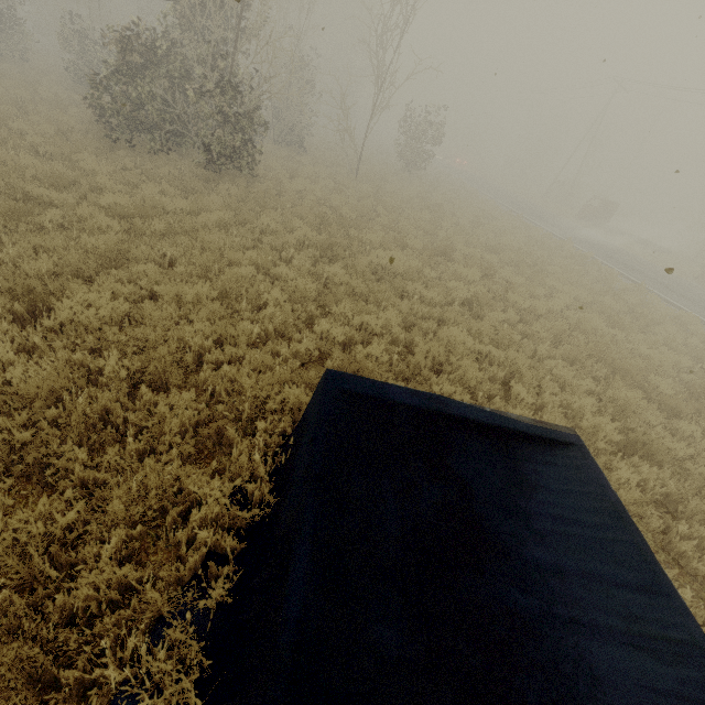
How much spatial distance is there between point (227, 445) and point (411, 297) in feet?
20.0

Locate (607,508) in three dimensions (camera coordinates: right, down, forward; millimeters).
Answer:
(2249, 1375, 3109)

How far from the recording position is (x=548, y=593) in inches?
105

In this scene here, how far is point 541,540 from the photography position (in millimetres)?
2998

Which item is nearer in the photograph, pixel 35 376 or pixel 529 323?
pixel 35 376

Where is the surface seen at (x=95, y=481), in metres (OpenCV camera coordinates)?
(-2.55, 1.28, 3.50)

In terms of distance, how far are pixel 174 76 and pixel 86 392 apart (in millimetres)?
13846

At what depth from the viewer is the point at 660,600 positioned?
8.30 ft

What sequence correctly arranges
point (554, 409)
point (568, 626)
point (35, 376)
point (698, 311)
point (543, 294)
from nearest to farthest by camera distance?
point (568, 626) → point (35, 376) → point (554, 409) → point (543, 294) → point (698, 311)

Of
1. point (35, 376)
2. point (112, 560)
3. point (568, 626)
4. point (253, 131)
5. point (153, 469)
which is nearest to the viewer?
point (568, 626)

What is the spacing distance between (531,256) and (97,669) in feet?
54.3

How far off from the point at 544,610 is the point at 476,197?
2798 centimetres

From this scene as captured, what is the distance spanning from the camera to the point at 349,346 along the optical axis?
6.73m

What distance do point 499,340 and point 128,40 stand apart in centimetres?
1373

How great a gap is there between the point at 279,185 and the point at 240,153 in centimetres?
180

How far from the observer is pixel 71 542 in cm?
314

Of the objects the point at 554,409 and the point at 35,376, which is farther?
the point at 554,409

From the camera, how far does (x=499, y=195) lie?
32.4 meters

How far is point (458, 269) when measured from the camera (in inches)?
431

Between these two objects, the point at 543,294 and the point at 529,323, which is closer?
the point at 529,323

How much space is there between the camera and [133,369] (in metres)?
4.53

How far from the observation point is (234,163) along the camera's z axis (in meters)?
12.6

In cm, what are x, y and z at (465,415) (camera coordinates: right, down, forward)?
(115, 64, 358)
